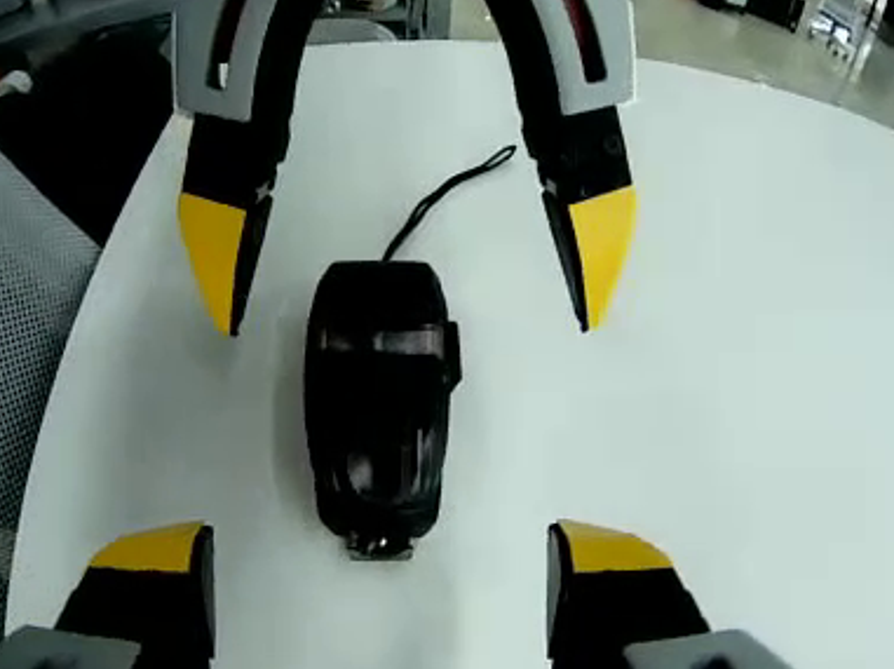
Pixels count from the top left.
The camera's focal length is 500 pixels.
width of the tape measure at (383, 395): 46 mm
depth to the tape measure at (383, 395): 141 mm
